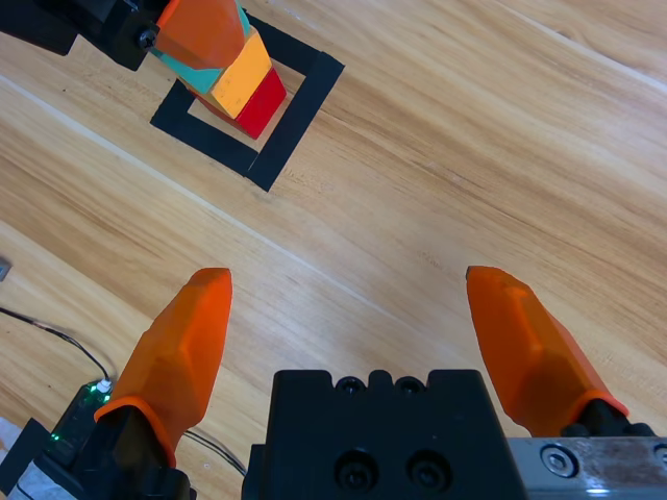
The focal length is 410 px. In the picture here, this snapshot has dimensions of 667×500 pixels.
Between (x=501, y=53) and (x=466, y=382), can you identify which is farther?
(x=501, y=53)

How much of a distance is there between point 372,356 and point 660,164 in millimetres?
224

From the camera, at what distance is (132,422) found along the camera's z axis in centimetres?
8.0

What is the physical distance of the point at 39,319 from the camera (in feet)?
0.970

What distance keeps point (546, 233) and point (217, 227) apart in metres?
0.222

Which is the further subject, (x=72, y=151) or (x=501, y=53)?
(x=72, y=151)

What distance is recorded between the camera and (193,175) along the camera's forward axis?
0.289 meters

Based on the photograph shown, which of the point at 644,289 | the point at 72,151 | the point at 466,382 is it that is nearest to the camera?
the point at 466,382

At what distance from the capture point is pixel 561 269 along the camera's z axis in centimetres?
26.5

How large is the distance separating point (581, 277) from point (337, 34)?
0.760 ft

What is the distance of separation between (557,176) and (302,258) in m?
0.177

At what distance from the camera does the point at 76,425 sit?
279 mm

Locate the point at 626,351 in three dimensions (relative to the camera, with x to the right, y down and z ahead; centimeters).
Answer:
(18.9, 6.0, 26.0)

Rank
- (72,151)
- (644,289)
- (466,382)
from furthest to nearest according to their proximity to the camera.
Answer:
(72,151)
(644,289)
(466,382)

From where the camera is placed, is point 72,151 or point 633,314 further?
point 72,151

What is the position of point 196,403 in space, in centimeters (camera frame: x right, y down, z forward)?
(-3.5, 3.7, 10.4)

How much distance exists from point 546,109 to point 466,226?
9.3 cm

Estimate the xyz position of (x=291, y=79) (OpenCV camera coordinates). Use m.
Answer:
(-0.029, -0.125, 0.284)

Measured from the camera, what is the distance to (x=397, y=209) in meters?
0.275

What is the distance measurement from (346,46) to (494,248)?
171 mm

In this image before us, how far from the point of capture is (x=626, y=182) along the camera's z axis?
262mm

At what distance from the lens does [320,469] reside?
66 millimetres

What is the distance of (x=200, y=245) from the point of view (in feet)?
0.941
